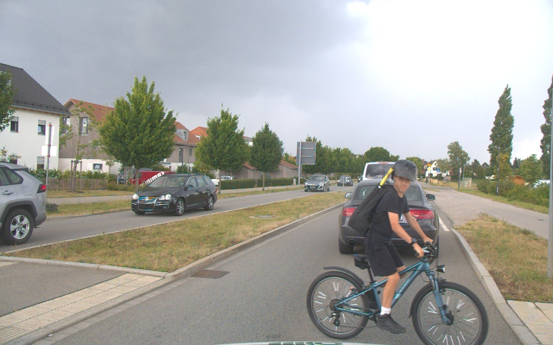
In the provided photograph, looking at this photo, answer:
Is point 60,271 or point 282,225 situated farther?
point 282,225

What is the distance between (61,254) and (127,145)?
19252 millimetres

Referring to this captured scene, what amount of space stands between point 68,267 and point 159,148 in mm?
20005

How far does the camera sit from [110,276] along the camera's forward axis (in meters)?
6.68

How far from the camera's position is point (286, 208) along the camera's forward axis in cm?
1832

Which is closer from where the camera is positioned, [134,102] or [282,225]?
[282,225]

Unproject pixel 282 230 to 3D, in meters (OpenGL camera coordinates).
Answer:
(0.04, -1.49, -11.93)

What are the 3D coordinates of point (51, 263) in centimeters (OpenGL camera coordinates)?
(-361, -140, -731)

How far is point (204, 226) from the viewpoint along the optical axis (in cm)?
1220

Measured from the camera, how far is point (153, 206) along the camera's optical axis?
16071 millimetres

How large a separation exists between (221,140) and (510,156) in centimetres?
5251

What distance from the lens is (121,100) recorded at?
26992mm

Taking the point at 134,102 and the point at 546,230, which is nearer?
the point at 546,230

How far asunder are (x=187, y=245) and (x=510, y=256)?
5.92 meters

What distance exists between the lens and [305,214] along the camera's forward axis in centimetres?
1609

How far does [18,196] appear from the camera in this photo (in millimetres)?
9372

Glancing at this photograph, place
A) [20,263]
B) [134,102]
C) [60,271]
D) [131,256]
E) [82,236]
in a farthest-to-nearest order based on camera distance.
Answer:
1. [134,102]
2. [82,236]
3. [131,256]
4. [20,263]
5. [60,271]

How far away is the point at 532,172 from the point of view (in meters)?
45.4

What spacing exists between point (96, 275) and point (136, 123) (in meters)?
20.7

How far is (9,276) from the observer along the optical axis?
6.47m

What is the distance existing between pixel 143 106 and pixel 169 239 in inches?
697

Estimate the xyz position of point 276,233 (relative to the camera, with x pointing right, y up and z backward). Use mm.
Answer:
(-122, -1490, -11418)

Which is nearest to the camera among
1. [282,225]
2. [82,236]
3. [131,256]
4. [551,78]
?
[131,256]
